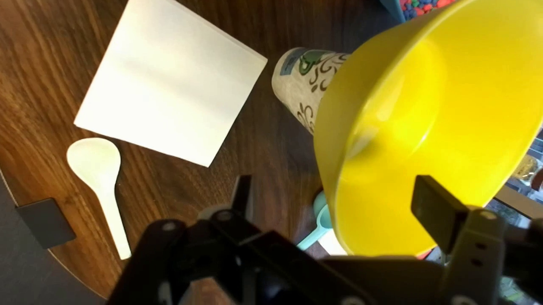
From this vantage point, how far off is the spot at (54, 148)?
Approx. 0.249 m
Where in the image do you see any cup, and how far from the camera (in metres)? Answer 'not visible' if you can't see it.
(306, 82), 0.244 m
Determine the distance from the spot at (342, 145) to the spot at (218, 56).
Approx. 0.173 m
